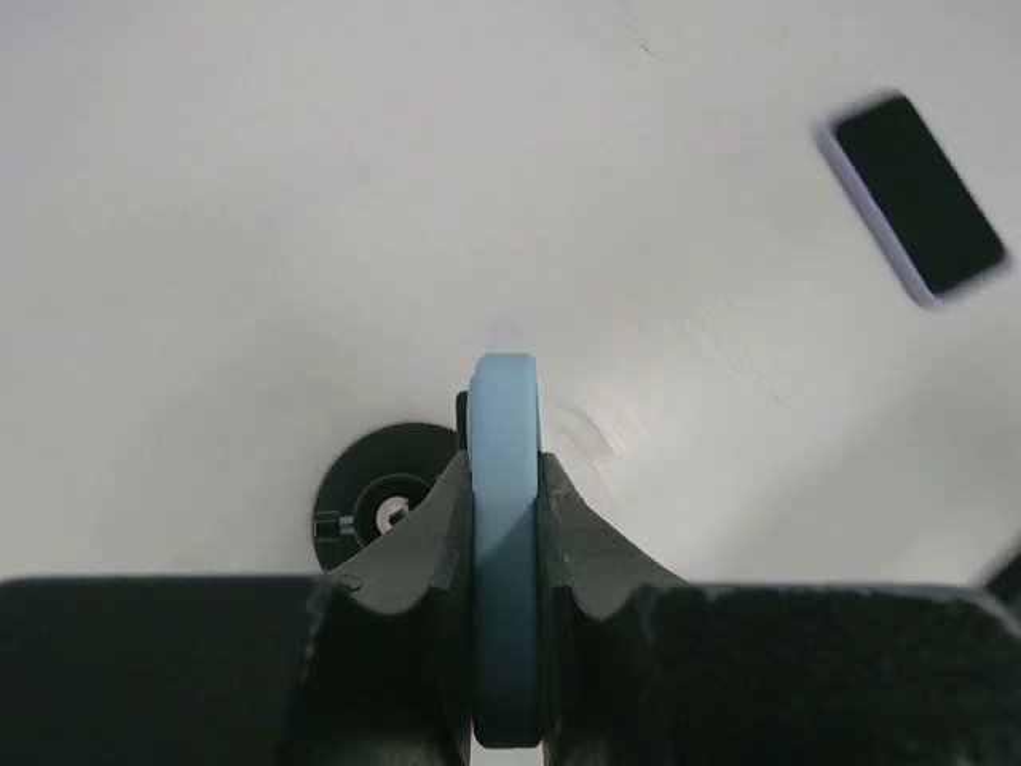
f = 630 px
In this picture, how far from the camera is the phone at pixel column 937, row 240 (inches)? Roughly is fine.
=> It's 16 in away.
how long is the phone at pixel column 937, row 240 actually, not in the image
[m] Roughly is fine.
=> Probably 0.13 m.
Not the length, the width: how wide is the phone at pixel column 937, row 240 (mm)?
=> 69 mm or so.
